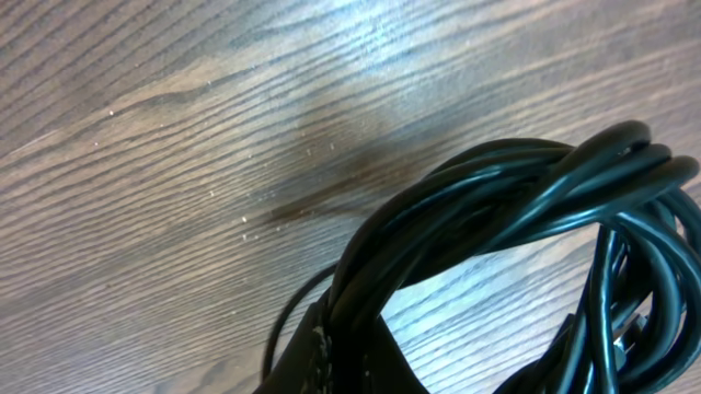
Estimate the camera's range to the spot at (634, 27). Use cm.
17.5cm.
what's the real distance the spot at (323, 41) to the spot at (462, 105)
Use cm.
7.8cm.
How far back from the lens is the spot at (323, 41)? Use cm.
17.6cm.
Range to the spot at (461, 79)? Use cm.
18.2cm.
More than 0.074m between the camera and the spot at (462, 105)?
Yes.
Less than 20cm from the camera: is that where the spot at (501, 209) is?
Yes.
